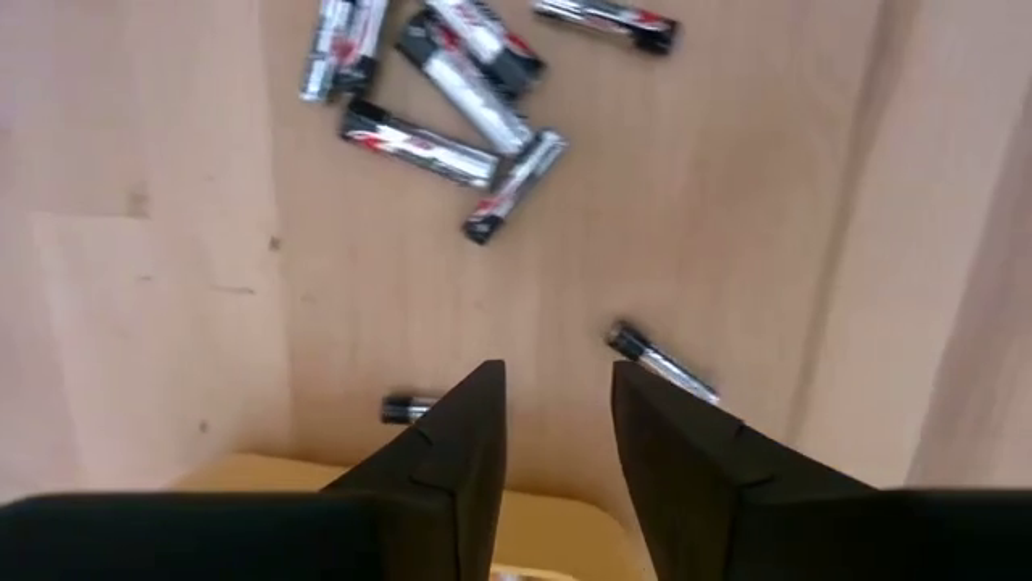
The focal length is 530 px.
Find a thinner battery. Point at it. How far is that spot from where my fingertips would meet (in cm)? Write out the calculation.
Where the fingertips would meet: pixel (569, 387), depth ≈ 11.0 cm
Thinner battery: pixel (428, 45), depth ≈ 15.3 cm
Ahead = object depth − fingertip depth = 15.3 − 11.0 = 4.3 cm
Right of the fingertips ≈ -3.7 cm
Down from the fingertips ≈ -9.2 cm
Straight-line distance = √(ahead² + right² + down²) = √(4.3² + (-3.7)² + (-9.2)²) = 10.8 cm
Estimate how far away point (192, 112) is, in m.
0.172
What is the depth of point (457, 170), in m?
0.162
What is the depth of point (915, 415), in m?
0.183
